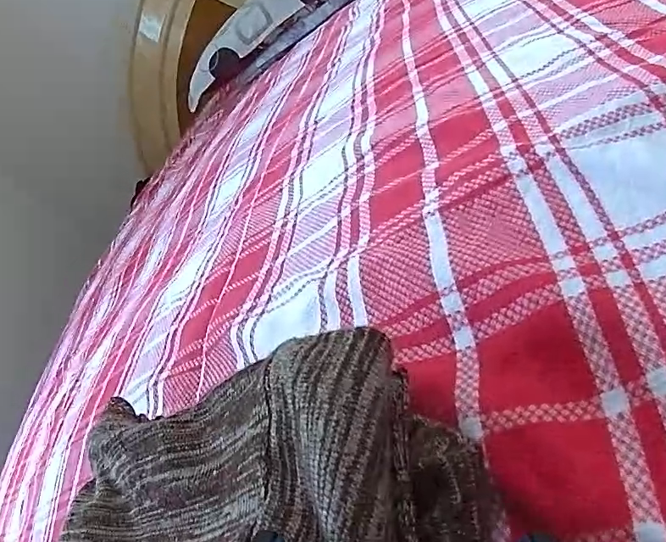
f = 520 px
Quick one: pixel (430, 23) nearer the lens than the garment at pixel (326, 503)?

No

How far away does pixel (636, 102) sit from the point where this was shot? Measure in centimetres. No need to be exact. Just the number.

17

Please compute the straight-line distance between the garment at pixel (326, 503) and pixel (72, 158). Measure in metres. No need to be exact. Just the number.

2.02

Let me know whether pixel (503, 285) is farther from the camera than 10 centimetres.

Yes

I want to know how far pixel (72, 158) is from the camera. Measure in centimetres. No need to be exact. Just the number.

178

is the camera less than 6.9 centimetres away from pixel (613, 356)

No

